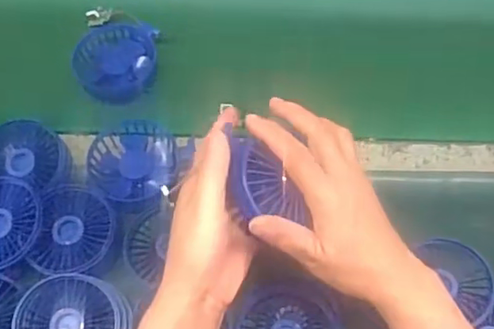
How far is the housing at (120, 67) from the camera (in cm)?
63.8
